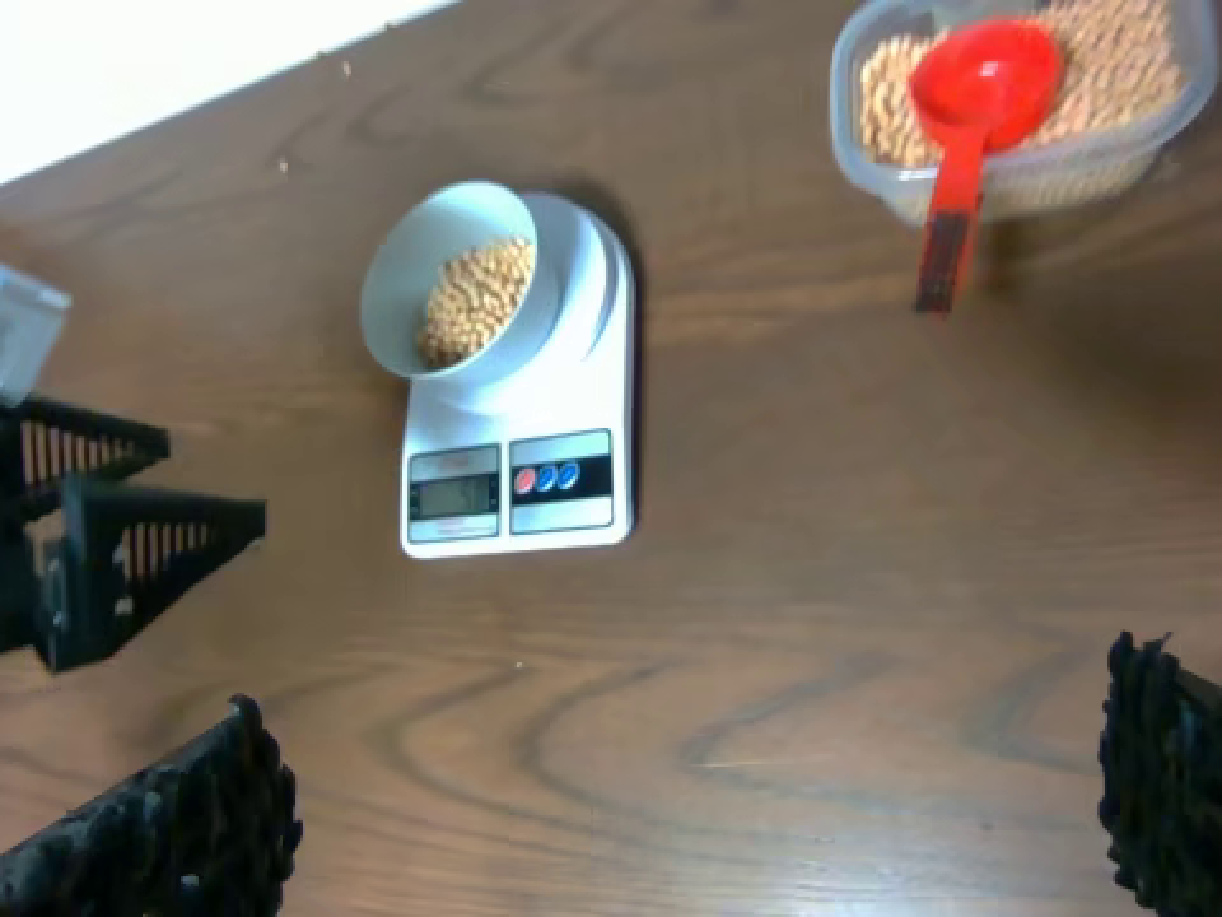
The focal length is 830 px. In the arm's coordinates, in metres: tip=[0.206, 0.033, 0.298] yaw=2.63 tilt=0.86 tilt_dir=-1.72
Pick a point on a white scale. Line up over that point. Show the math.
White scale: pixel (515, 454)
Spot straight below the gripper: (937, 767)
Gap right in the picture ≈ -0.215 m
Gap up in the picture ≈ 0.170 m
Picture right, in the arm's axes = (cos(yaw), sin(yaw)) = (cos(2.63), sin(2.63)) = (-0.872, 0.490)
Picture up, in the arm's axes = (-sin(yaw), cos(yaw)) = (-0.490, -0.872)
Move = gap right * picture right + gap up * picture up = -0.215 * (-0.872, 0.490) + 0.170 * (-0.490, -0.872) = (0.104, -0.254) m
Goal = tip + move = (0.206, 0.033) + (0.104, -0.254) = (0.310, -0.221) m
Length of the move = sqrt(0.104^2 + (-0.254)^2) = 0.274 m
Already lined up (within 0.02 m)? 0.274 >= 0.02, so no
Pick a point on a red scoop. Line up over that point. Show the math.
Red scoop: pixel (986, 77)
Spot straight below the gripper: (937, 767)
Gap right in the picture ≈ 0.062 m
Gap up in the picture ≈ 0.303 m
Picture right, in the arm's axes = (cos(yaw), sin(yaw)) = (cos(2.63), sin(2.63)) = (-0.872, 0.490)
Picture up, in the arm's axes = (-sin(yaw), cos(yaw)) = (-0.490, -0.872)
Move = gap right * picture right + gap up * picture up = 0.062 * (-0.872, 0.490) + 0.303 * (-0.490, -0.872) = (-0.203, -0.234) m
Goal = tip + move = (0.206, 0.033) + (-0.203, -0.234) = (0.003, -0.201) m
Length of the move = sqrt((-0.203)^2 + (-0.234)^2) = 0.310 m
Already lined up (within 0.02 m)? 0.310 >= 0.02, so no
